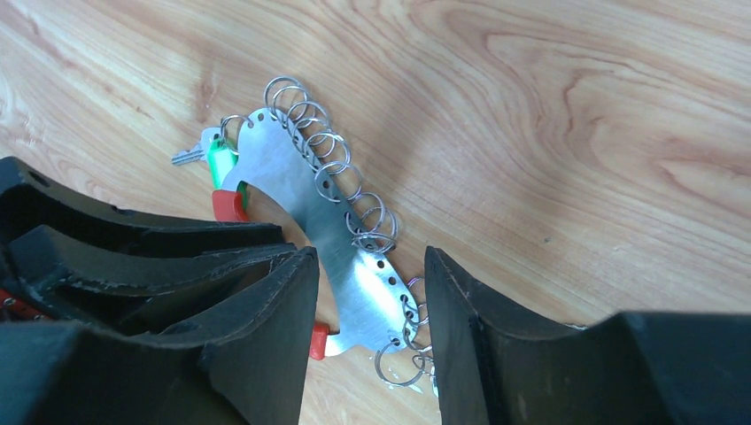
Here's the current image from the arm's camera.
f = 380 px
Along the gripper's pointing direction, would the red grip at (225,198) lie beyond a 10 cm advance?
Nope.
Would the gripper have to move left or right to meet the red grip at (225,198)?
left
